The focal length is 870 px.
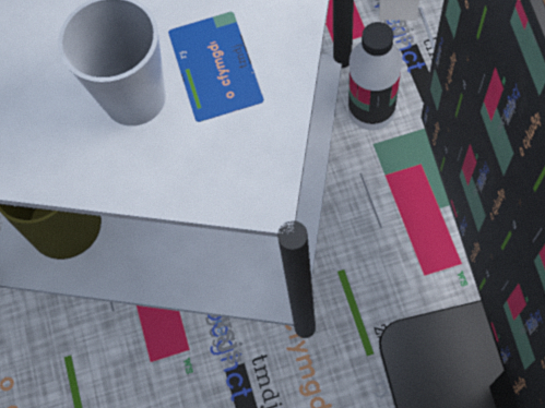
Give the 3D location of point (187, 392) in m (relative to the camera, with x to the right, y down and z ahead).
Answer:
(-0.083, 0.183, 0.850)

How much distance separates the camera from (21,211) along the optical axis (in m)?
0.886

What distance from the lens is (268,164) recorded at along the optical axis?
2.076 feet

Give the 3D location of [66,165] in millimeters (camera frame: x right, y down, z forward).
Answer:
(-152, -29, 643)

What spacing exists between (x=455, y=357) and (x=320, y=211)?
7.84 inches

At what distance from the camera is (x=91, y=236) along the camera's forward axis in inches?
35.08

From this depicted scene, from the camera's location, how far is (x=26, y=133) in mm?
655

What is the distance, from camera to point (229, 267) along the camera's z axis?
0.885 m

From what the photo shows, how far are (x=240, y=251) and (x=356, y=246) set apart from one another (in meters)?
0.119

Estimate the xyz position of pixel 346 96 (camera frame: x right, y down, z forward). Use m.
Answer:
(0.082, -0.119, 0.959)

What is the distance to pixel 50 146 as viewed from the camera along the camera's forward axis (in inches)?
25.58

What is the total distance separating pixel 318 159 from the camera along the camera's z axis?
0.923m

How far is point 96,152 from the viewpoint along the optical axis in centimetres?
64.6

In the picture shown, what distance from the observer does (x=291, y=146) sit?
63.7 cm
